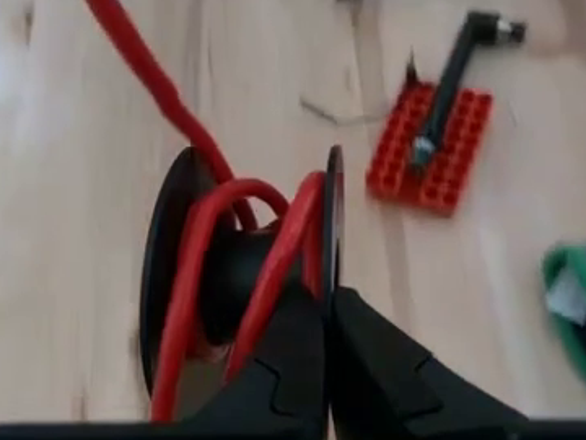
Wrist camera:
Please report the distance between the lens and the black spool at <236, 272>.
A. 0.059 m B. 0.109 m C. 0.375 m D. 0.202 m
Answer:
B
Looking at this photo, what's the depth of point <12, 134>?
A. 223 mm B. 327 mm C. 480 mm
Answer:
B
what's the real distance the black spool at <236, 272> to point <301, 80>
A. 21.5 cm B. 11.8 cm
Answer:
A
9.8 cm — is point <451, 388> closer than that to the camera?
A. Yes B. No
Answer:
A
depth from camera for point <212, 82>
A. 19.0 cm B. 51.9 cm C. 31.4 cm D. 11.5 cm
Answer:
C
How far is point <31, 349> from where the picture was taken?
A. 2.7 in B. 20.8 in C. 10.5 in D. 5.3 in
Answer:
C
